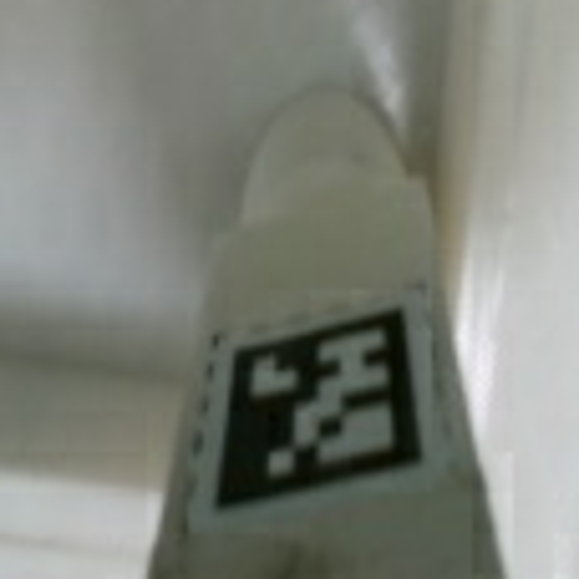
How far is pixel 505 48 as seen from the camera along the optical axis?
0.12 m

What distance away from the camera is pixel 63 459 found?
13.4 cm

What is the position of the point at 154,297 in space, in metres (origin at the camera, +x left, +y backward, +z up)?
(0.025, -0.152, -0.001)

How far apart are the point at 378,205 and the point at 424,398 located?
0.106 feet

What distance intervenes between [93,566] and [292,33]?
6.1 centimetres

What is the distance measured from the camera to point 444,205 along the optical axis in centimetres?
13.7

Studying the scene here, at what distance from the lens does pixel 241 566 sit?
0.232 ft

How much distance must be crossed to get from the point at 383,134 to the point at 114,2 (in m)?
0.05

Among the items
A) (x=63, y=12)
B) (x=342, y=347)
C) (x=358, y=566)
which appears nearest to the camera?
(x=358, y=566)

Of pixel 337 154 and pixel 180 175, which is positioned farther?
pixel 180 175

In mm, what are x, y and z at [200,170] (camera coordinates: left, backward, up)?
(16, -147, 12)

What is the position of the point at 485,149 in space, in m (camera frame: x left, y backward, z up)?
(-0.029, -0.119, 0.012)

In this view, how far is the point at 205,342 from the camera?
0.10 meters

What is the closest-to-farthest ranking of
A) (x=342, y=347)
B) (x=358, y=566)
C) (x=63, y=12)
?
(x=358, y=566) < (x=342, y=347) < (x=63, y=12)

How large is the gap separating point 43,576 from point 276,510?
0.07 metres

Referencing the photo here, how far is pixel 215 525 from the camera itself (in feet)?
0.24

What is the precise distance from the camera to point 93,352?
0.15 meters

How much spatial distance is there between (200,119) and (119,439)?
35mm

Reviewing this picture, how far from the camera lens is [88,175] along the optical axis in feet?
0.48

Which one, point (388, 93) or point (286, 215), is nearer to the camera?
point (286, 215)

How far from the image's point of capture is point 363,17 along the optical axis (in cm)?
14.2

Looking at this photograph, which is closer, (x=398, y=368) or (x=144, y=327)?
(x=398, y=368)

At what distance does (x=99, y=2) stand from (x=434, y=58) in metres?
0.06
